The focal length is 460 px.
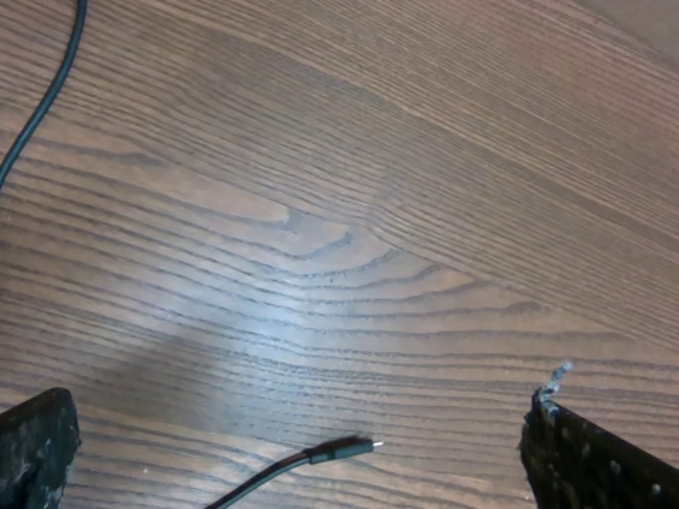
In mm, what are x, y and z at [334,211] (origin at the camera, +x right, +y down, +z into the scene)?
(-3, -25, 268)

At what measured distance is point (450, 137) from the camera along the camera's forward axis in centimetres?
31.2

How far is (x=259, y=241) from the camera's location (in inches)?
9.67

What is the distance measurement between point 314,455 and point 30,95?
0.746ft

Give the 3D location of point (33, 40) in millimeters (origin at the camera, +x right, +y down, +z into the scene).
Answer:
(-149, -105, 212)

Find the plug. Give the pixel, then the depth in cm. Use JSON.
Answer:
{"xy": [350, 448], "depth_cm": 24.5}

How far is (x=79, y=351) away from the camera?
202 millimetres

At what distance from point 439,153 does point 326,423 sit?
0.600 ft

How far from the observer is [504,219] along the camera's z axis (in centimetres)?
32.2

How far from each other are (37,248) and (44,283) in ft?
0.06

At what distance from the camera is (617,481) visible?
71 mm

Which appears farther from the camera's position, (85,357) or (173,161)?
(173,161)

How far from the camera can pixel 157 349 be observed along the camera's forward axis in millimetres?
216

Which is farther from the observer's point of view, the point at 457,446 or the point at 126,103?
the point at 457,446

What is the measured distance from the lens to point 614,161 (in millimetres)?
379

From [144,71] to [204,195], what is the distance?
0.07 metres

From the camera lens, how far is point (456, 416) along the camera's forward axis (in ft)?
0.93
